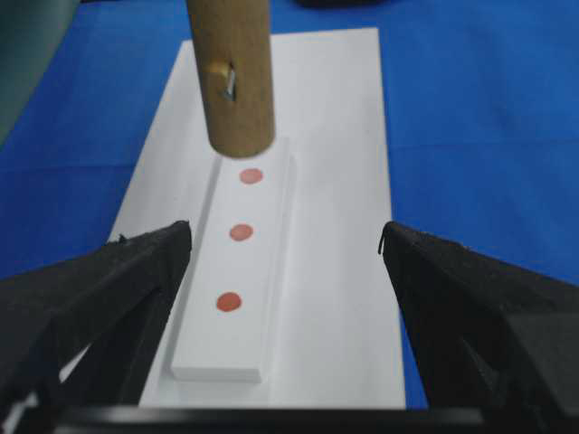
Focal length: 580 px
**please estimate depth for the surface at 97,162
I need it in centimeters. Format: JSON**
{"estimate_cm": 54.3}

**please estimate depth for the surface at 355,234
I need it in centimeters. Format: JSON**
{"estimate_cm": 44.2}

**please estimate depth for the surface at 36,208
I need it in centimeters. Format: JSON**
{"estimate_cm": 50.8}

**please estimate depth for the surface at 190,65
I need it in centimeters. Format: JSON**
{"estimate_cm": 63.8}

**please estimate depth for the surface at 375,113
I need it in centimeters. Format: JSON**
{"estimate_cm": 54.1}

